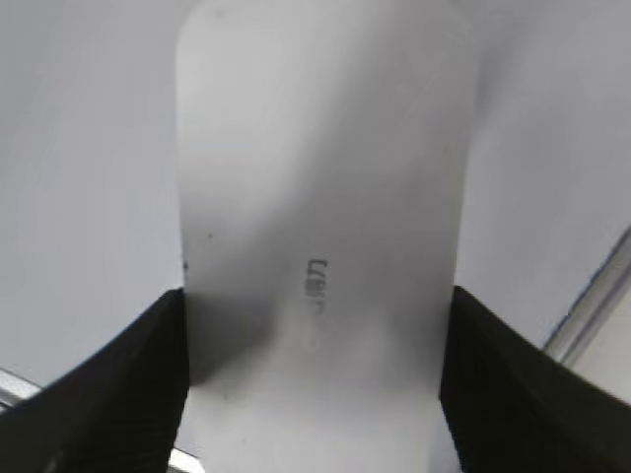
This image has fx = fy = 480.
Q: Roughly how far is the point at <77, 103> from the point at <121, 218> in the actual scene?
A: 60mm
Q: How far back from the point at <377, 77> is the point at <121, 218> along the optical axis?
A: 149mm
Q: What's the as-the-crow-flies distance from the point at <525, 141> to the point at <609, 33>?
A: 66mm
